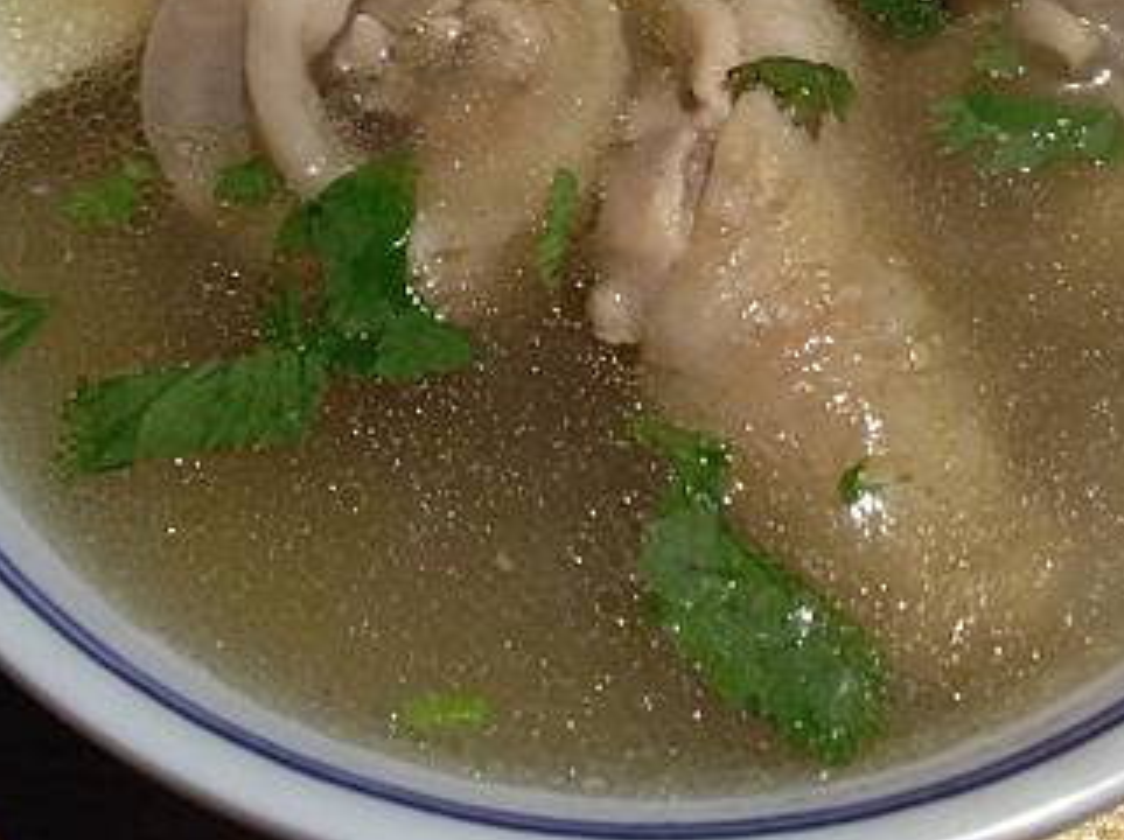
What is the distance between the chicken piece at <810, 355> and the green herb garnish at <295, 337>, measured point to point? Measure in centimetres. 4.5 cm
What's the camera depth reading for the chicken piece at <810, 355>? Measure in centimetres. 23.8 cm
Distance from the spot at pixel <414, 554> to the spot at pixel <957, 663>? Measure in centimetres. 4.7 cm
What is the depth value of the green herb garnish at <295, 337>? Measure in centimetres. 24.3 cm
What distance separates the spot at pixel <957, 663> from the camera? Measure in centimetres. 22.9 cm
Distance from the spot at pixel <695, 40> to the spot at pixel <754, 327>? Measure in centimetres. 3.1 cm
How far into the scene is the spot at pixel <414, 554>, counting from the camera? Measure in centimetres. 23.7 cm
